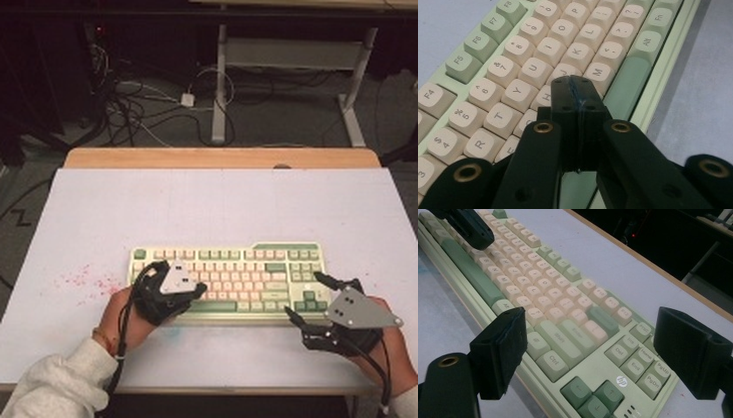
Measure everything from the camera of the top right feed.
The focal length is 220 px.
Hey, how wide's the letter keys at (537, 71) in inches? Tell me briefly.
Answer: Probably around 0.7 inches.
